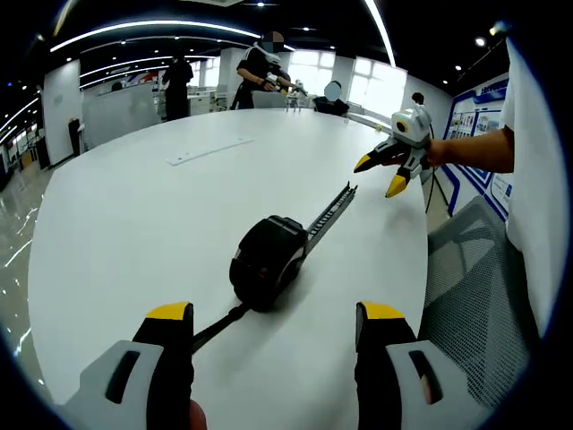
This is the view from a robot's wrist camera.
- How much distance separates the camera from the spot at pixel <202, 350>, in cm?
- Roughly 14cm.
- Distance from camera: which is greater, the spot at pixel <324, 267> or the spot at pixel <427, 243>?
- It's the spot at pixel <427, 243>.
- How far away does the spot at pixel <279, 175> sit from the point where this was shot, in cm?
- I'd say 43cm.
